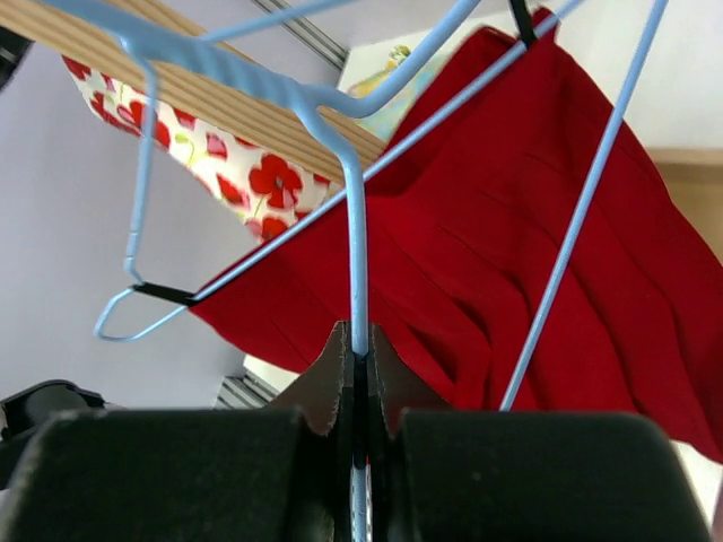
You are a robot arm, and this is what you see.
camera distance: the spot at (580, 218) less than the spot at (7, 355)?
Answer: Yes.
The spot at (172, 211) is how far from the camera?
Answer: 31.1 inches.
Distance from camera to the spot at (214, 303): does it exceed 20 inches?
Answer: No.
